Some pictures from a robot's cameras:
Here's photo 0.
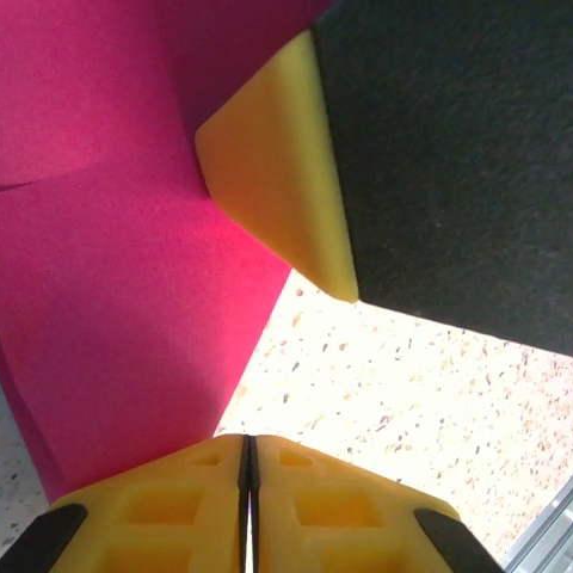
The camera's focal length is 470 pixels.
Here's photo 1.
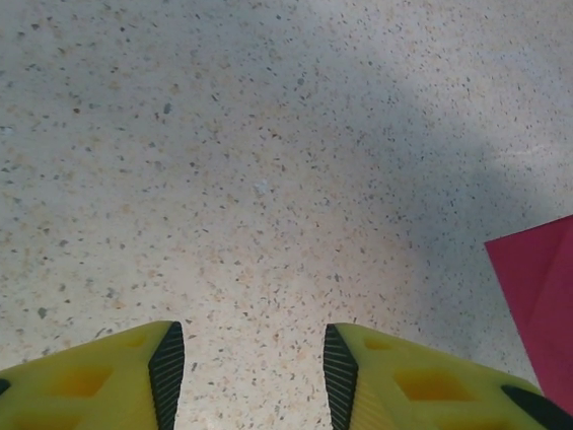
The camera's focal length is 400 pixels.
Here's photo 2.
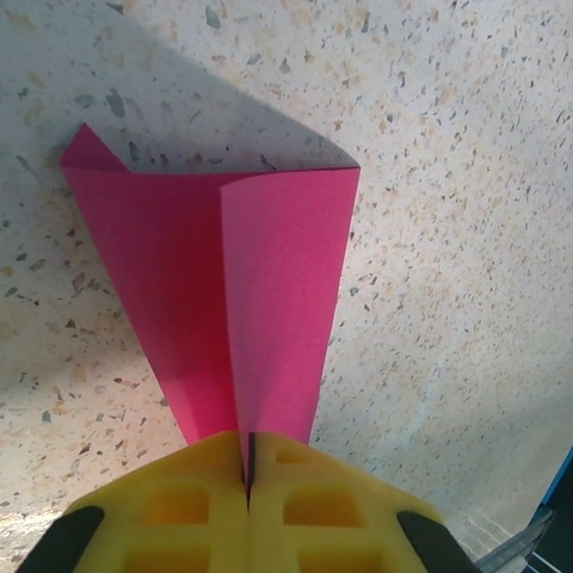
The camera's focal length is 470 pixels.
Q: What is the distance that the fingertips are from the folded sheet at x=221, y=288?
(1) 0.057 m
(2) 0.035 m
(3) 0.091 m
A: (2) 0.035 m
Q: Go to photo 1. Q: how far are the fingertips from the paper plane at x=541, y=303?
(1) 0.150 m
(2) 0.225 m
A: (2) 0.225 m
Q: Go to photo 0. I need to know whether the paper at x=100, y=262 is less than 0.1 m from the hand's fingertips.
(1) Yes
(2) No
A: (1) Yes
